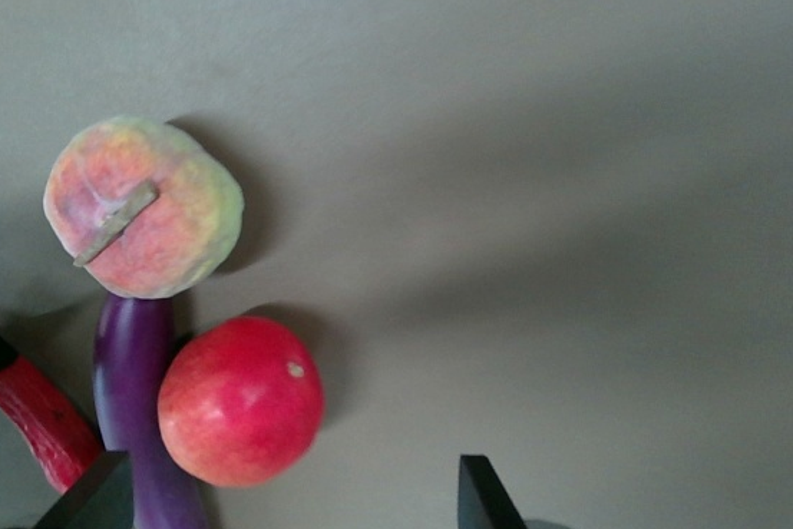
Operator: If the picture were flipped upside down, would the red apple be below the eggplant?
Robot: yes
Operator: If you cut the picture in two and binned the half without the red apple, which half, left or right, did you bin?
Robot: right
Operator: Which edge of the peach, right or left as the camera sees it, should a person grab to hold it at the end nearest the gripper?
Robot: right
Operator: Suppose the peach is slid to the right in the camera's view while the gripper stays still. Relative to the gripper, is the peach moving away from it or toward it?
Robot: toward it
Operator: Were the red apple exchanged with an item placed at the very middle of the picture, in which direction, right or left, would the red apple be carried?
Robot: right
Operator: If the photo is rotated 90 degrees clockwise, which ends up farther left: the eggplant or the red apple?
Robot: the eggplant
